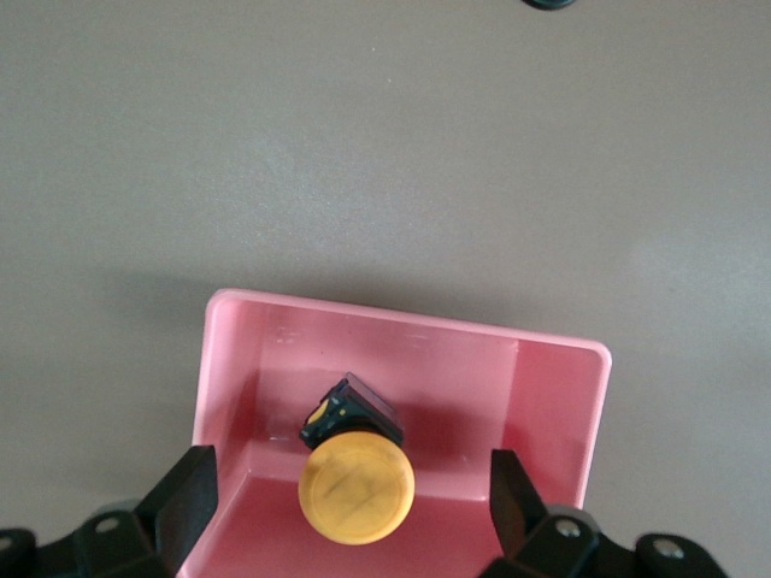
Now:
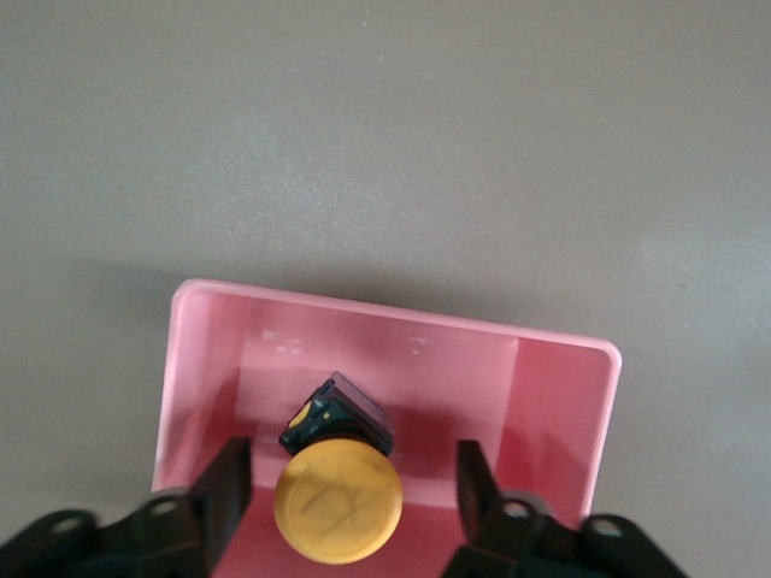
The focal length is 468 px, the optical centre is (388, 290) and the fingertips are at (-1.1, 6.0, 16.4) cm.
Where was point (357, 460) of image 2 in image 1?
[374, 451]
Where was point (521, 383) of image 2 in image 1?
[520, 381]
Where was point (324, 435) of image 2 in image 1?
[343, 429]
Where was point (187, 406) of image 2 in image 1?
[217, 404]
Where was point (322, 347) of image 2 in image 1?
[335, 349]
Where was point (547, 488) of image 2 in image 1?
[546, 479]
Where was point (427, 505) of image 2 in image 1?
[434, 495]
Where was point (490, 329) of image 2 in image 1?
[492, 332]
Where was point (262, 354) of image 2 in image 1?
[279, 356]
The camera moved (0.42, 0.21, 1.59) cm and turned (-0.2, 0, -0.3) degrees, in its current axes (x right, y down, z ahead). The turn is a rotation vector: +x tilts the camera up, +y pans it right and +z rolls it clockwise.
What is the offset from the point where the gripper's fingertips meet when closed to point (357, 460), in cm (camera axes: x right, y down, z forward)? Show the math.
Same point in image 1: (374, 451)
Lens distortion: small
Without the rotation = (374, 451) rotated by (0.2, 0, 0.3) degrees = (373, 449)
Disparity in x = 373 - 357 = 16 px
Pixels from centre = 373 - 388 = -15 px
Depth = (focal length × move right - pixels from centre × move ahead) / disparity = (468 × 0.42 - (-15) × 1.59) / 16 = (196.56 - (-23.85)) / 16 = 220.41 / 16 = 13.8 cm
Right of the camera = (x - centre x) × depth / focal length = (357 - 388) × 13.8 / 468 = -0.9 cm
Down from the camera = (y - centre y) × depth / focal length = (460 - 290) × 13.8 / 468 = 5.0 cm
Offset = (right, down, depth) - fingertips = (-0.9, 5.0, 13.8) - (-1.1, 6.0, 16.4) = (0.2, -1.0, -2.6) cm
Would closing now pinch that exact spot? maybe
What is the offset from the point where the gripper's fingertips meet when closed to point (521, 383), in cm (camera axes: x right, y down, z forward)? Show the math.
Same point in image 1: (520, 381)
Lens distortion: small
Without the rotation = (520, 381) rotated by (0.2, 0, 0.3) degrees = (519, 380)
Disparity in y = 380 - 383 = -3 px, too small to triangulate
Estimated depth ≈ 21.5 cm
Right of the camera = (x - centre x) × depth / focal length = (521 - 388) × 21.5 / 468 = 6.1 cm
Down from the camera = (y - centre y) × depth / focal length = (383 - 290) × 21.5 / 468 = 4.3 cm
Offset = (right, down, depth) - fingertips = (6.1, 4.3, 21.5) - (-1.1, 6.0, 16.4) = (7.2, -1.7, 5.1) cm
Would closing now pinch that exact spot? no
